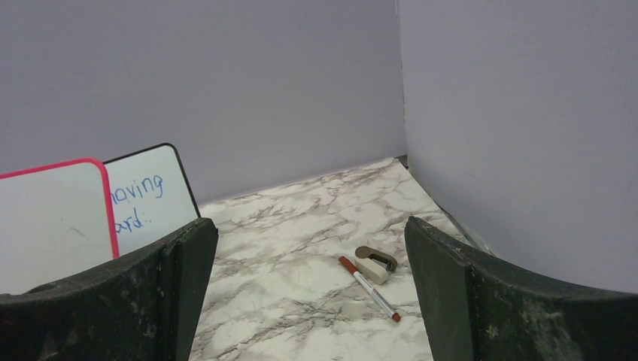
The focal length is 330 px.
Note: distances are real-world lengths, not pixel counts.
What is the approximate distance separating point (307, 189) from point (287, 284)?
271 mm

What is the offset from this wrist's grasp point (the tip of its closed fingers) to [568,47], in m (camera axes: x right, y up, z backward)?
(0.244, 0.150, -0.162)

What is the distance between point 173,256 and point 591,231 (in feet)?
1.322

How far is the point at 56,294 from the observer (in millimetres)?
65

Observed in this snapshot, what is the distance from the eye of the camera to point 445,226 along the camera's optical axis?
56.8 cm

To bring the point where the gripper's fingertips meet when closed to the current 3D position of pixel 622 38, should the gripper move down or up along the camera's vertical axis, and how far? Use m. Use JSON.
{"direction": "up", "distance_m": 0.137}

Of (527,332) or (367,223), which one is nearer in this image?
(527,332)

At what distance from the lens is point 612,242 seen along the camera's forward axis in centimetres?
31.6

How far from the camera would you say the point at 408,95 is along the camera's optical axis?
0.718 m

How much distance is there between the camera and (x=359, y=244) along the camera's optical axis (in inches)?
22.41

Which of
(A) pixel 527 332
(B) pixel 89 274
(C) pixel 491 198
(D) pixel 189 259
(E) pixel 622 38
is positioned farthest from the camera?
(C) pixel 491 198

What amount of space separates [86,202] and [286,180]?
0.461 m

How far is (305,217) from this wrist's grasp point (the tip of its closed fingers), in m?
0.513

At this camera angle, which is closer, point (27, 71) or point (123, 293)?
point (123, 293)

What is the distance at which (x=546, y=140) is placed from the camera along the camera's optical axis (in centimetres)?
36.6

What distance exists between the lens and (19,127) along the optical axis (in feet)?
2.098

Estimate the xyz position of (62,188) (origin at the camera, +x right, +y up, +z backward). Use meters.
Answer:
(-0.300, -0.006, -0.373)

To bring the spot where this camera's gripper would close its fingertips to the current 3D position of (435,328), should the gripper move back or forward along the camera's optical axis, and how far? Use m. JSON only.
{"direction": "back", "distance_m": 0.038}

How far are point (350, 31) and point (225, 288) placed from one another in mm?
542

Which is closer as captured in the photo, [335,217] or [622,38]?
[622,38]

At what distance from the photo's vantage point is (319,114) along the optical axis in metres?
0.734

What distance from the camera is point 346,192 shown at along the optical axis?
0.711 meters

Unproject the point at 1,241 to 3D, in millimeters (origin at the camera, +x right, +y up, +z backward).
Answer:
(-339, -62, -342)

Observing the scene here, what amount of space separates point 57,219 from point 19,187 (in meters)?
0.053

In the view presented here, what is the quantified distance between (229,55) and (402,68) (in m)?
0.367

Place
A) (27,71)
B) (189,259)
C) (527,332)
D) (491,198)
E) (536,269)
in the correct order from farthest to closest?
(27,71) → (491,198) → (536,269) → (189,259) → (527,332)

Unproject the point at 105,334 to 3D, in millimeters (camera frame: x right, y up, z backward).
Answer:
(-49, -34, -73)
